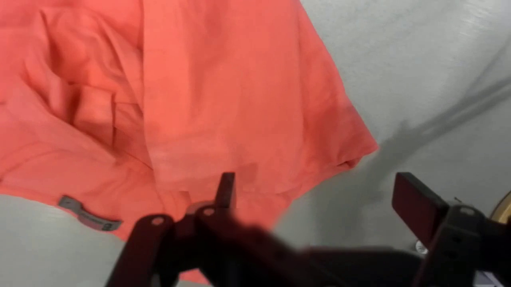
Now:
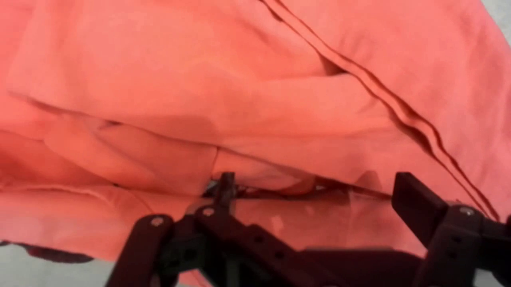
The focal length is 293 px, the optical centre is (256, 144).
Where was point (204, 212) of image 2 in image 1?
on the gripper
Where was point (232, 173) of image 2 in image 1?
on the gripper
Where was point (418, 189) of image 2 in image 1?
on the gripper
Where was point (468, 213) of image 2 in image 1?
on the gripper
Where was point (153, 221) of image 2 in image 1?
on the gripper
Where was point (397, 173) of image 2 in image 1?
on the gripper
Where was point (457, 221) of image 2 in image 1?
on the gripper
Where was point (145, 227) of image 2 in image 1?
on the gripper
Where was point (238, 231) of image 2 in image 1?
on the gripper
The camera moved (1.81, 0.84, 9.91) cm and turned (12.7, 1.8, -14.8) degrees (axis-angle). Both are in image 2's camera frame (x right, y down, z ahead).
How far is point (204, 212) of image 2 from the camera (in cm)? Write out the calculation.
Match in image 1: it moves with the camera, so can't triangulate
Estimated depth ~ 11.4 cm
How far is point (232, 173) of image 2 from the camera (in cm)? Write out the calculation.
Match in image 1: it moves with the camera, so can't triangulate
Estimated depth ~ 14.9 cm
